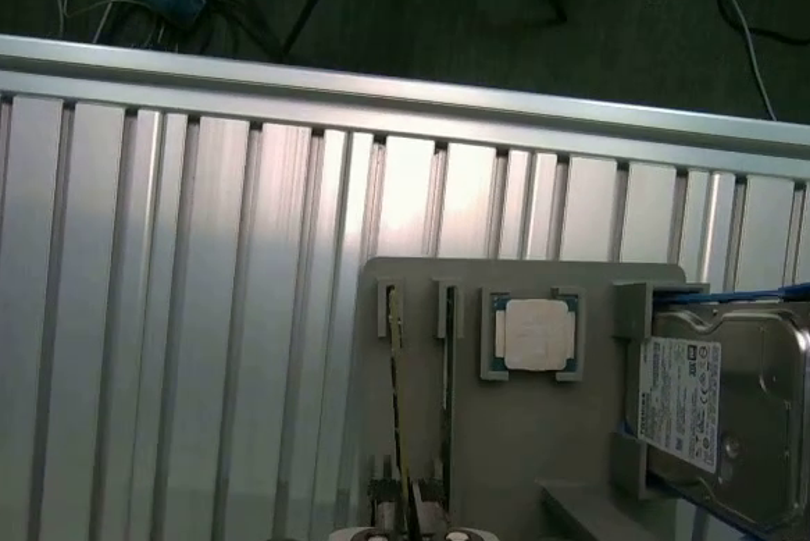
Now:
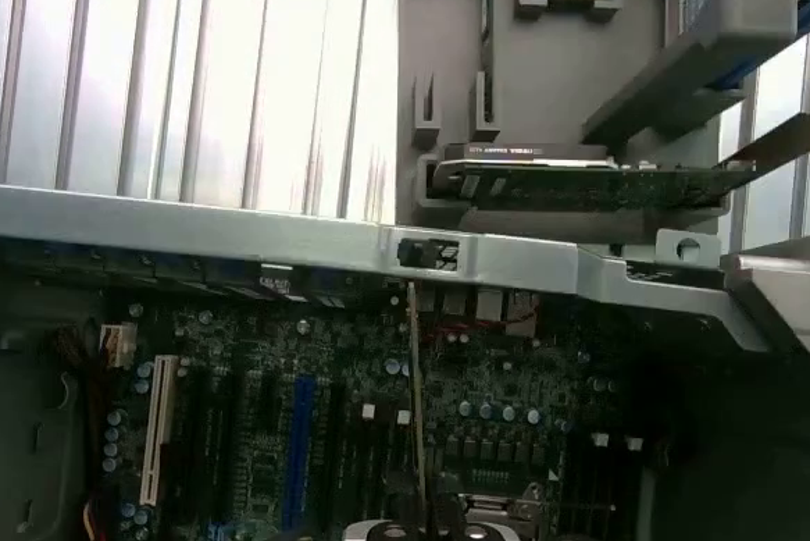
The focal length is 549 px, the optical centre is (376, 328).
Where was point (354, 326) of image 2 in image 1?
out of view
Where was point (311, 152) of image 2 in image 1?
[275, 514]
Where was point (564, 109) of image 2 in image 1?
[528, 475]
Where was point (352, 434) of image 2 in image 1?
out of view
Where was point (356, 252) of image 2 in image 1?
out of view
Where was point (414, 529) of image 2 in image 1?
on the gripper
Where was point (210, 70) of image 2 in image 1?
[173, 432]
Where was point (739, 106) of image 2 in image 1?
hidden
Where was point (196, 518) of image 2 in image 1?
out of view
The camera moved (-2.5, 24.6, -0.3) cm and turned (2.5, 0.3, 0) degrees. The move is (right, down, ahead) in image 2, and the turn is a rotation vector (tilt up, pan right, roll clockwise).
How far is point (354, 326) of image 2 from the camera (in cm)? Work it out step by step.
Match in image 1: out of view, so can't triangulate
Depth by eye ≈ 33.2 cm
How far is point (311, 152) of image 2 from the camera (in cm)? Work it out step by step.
Match in image 1: (275, 514)
Lens distortion: small
With the camera's turn undone = (275, 514) rotated by (-2.5, -0.3, 0) degrees = (270, 541)
Parallax in y = 541 - 152 = 389 px
Pixels from centre = 541 - 328 = 213 px
Depth = (focal length × move down - pixels from centre × move ahead) / parallax = (549 × 24.6 - 213 × (-0.3)) / 389 = (13505.4 - (-63.9)) / 389 = 13569.3 / 389 = 34.9 cm
